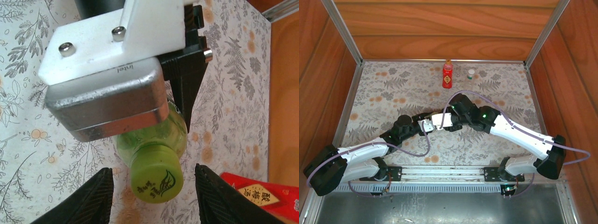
Q1. Figure out the three-component gripper-frame offset to the green cap at x=155, y=180. I need it in millimetres. Digits only. Use signs: + is right and down and forward.
A1. +1, +6, +2

